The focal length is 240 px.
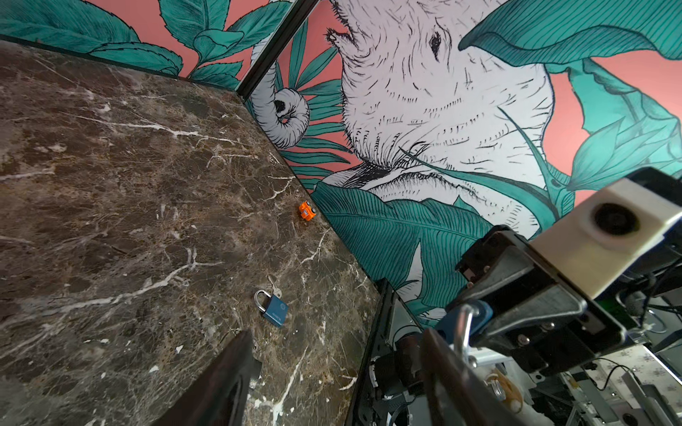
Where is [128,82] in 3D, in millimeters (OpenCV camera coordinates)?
(-374, -208, 434)

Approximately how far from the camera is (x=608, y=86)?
0.49 m

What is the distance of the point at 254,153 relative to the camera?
613mm

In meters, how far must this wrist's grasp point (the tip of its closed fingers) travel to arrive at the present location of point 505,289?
0.15

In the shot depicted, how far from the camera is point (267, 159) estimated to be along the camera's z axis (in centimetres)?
63.8

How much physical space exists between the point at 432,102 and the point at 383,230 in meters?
0.35

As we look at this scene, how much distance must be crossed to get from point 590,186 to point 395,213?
43.5 cm

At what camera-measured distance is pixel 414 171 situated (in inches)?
26.13

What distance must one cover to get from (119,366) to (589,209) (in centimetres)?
41.2

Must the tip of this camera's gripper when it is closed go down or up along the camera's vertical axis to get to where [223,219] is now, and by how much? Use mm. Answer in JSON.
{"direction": "up", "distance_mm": 28}

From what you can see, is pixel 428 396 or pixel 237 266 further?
pixel 237 266

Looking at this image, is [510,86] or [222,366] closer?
[222,366]

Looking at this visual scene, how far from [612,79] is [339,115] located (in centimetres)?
59.2

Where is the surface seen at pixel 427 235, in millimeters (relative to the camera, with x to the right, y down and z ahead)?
(272, 80, 693)

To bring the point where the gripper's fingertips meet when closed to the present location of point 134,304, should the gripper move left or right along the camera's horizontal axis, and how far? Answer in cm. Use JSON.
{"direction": "left", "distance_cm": 22.5}

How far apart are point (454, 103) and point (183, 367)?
70.1 centimetres

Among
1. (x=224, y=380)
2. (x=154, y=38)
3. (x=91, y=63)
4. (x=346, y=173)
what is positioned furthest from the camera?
(x=346, y=173)

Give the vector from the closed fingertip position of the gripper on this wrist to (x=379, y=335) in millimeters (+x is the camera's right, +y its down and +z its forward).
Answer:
(108, 237, 473)

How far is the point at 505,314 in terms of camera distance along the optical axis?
0.514 feet

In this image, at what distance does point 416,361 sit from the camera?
404 mm

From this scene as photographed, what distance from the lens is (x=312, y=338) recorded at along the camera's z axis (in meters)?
0.43

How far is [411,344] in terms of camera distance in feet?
1.40

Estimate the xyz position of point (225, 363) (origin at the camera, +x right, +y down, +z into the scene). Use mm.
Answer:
(-34, 46, 74)

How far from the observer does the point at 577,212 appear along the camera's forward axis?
0.16 metres

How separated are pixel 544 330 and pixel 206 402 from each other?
21.4 cm

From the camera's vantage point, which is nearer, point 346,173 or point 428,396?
point 428,396

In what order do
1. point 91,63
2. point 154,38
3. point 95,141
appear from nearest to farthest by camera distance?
point 95,141 → point 91,63 → point 154,38
